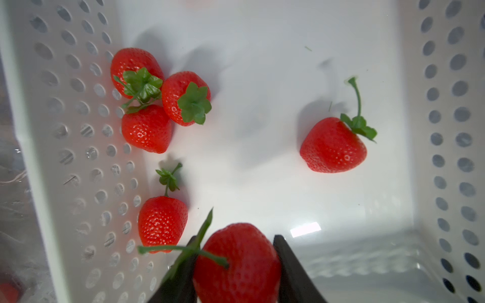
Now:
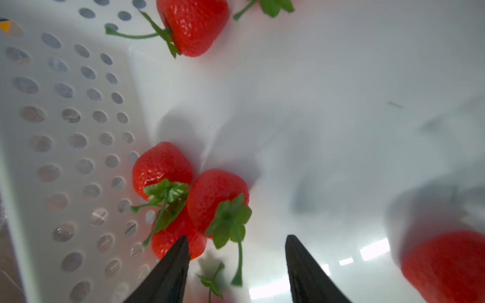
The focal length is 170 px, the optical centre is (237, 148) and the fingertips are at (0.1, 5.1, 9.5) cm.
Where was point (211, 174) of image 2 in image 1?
[183, 72]
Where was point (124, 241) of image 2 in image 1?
[98, 121]
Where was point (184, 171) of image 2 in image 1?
[159, 74]
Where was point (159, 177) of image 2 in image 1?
[139, 67]
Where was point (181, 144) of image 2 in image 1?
[155, 56]
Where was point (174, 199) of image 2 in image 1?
[147, 96]
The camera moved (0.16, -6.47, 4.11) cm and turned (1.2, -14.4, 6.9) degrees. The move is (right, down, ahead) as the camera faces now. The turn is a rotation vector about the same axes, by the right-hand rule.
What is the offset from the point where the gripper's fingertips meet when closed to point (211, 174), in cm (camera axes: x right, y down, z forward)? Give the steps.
In image 1: (183, 72)
Lens distortion: small, but non-square pixels can throw off triangulation
Depth by eye: about 10.4 cm
Right of the camera = (x - centre x) * depth / focal length = (211 - 237) * 10.4 / 170 = -1.6 cm
Down from the camera = (y - centre y) * depth / focal length = (174 - 148) * 10.4 / 170 = 1.6 cm
Offset = (right, down, depth) - fingertips = (-1.6, 1.6, 10.4) - (0.1, 5.1, 9.5) = (-1.7, -3.5, 0.9) cm
Between the fingers? no
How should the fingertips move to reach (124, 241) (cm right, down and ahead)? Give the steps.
In image 1: (98, 121)
Lens distortion: small
Corrected for the turn = (98, 121) rotated by (-1.2, 14.4, -6.9) degrees = (157, 140)
Shift in y = 140 - 241 = -101 px
Pixels from centre = 140 - 148 = -8 px
Depth = (focal length * move down - pixels from centre * move ahead) / shift = (170 * (-6.47) - (-8) * 4.11) / (-101) = (-1099.9 - (-32.88)) / (-101) = -1067.02 / (-101) = 10.6 cm
Right of the camera: about -7.0 cm
Down from the camera: about 5.5 cm
Offset = (right, down, depth) - fingertips = (-7.0, 5.5, 10.6) - (0.1, 5.1, 9.5) = (-7.1, 0.4, 1.1) cm
Between the fingers? no
